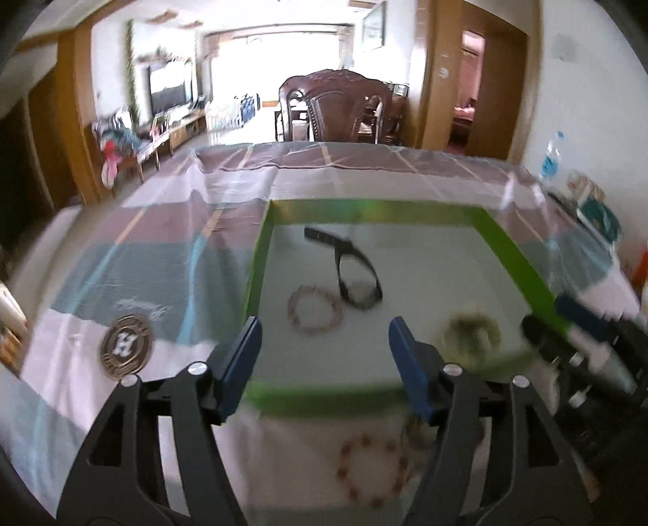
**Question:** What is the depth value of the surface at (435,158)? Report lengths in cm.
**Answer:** 63.6 cm

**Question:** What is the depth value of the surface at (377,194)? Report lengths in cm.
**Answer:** 43.8 cm

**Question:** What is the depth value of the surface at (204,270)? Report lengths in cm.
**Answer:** 26.3 cm

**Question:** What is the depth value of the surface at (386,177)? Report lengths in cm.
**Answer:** 50.2 cm

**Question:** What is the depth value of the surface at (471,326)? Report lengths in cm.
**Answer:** 19.3 cm

